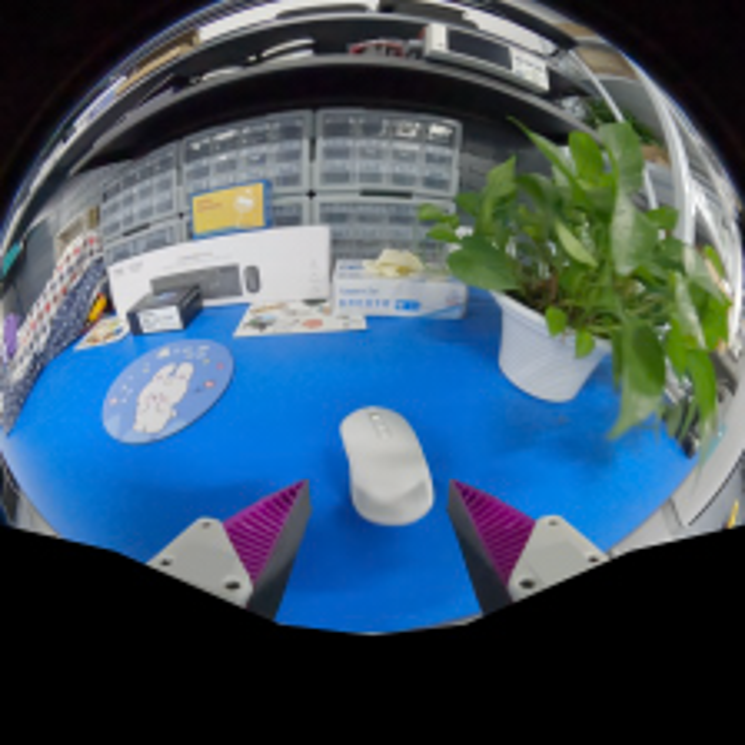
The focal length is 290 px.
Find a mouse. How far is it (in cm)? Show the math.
Position in the image: (390, 470)
Edge pixels: (350, 472), (423, 459)
Span in pixels = sqrt((423 - 350)**2 + (472 - 459)**2) = 74 px
Physical span ~ 5.7 cm
Depth = focal length * physical span / span in pixels = 290 * 5.7 / 74 = 22.3 cm
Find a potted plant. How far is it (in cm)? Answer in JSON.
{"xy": [577, 271], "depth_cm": 20.7}
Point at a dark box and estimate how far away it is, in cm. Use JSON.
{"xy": [174, 307], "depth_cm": 40.1}
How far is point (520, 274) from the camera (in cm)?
34.6
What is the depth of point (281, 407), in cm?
29.4
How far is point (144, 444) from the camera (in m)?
0.230
